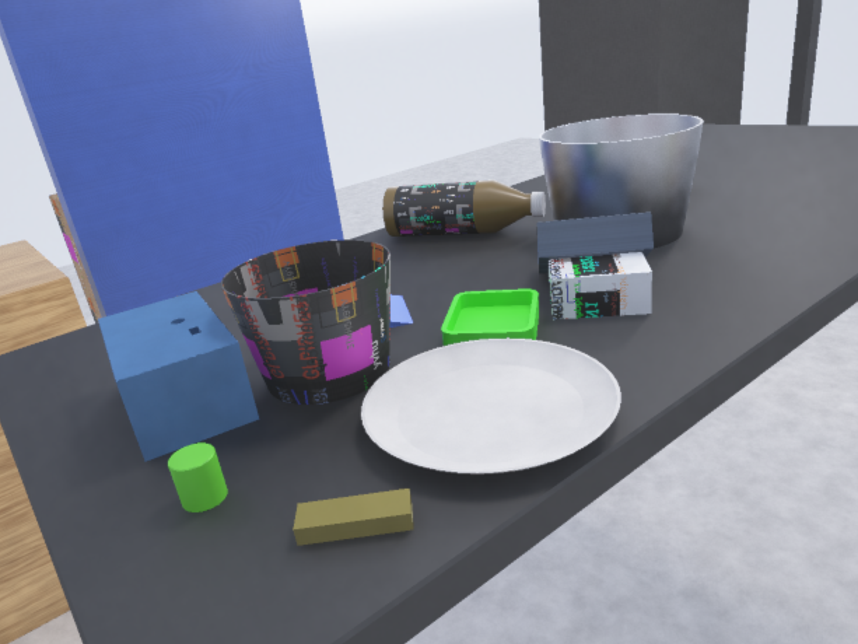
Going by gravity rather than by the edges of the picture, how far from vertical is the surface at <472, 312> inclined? 88°
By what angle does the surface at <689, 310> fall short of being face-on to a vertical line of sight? 0°
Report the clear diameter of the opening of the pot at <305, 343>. 13 centimeters
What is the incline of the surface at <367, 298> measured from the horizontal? 81°
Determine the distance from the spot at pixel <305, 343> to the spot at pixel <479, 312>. 19 centimeters
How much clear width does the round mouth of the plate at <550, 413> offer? 17 centimeters
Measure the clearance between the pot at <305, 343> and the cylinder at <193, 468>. 9 centimeters
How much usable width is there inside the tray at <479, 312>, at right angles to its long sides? 7 centimeters
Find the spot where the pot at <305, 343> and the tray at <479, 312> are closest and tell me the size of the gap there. 4 centimeters
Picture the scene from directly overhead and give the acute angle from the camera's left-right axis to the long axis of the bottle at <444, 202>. 17°
